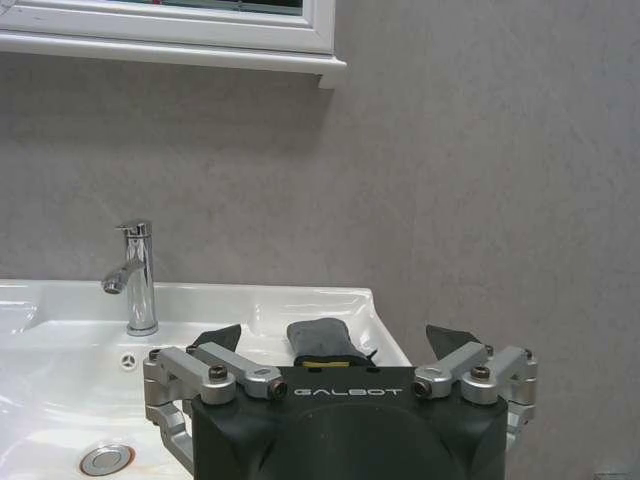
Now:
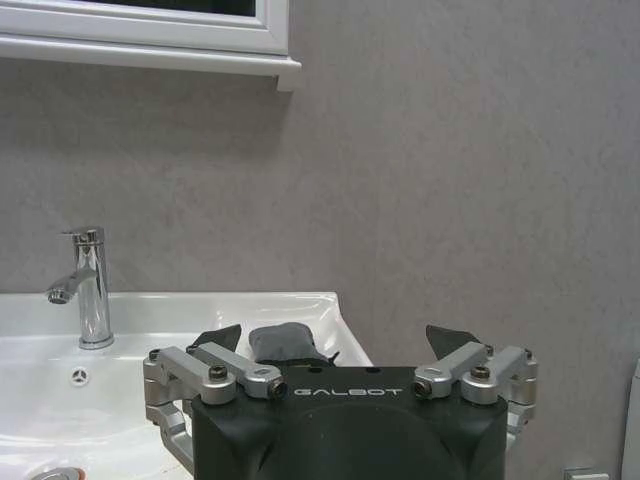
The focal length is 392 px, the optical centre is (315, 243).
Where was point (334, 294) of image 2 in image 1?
[369, 290]
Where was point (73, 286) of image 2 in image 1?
[125, 277]
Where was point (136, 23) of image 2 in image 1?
[187, 24]
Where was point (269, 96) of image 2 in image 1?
[311, 93]
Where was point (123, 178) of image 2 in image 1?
[168, 173]
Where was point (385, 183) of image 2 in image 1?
[423, 182]
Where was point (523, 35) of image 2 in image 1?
[573, 30]
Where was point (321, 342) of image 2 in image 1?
[357, 338]
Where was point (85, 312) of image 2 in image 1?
[133, 300]
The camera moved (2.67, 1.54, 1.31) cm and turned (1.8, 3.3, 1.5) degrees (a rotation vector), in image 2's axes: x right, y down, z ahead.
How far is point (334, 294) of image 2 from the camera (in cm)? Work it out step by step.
In image 1: (369, 290)
Lens distortion: small
Without the rotation = (369, 290) rotated by (-1.8, -3.3, -1.5) degrees = (348, 301)
Parallax in x = 348 - 334 = 14 px
Pixels from centre = 348 - 315 = 33 px
Depth = (focal length * move right - pixels from centre * move ahead) / parallax = (392 * 2.67 - 33 * 1.31) / 14 = (1046.64 - 43.23) / 14 = 1003.41 / 14 = 71.7 cm
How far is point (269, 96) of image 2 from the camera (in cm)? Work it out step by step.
In image 1: (311, 93)
Lens distortion: small
Without the rotation = (311, 93) rotated by (-1.8, -3.3, -1.5) degrees = (285, 107)
Parallax in x = 285 - 269 = 16 px
Pixels from centre = 285 - 315 = -30 px
Depth = (focal length * move right - pixels from centre * move ahead) / parallax = (392 * 2.67 - (-30) * 1.31) / 16 = (1046.64 - (-39.3)) / 16 = 1085.94 / 16 = 67.9 cm
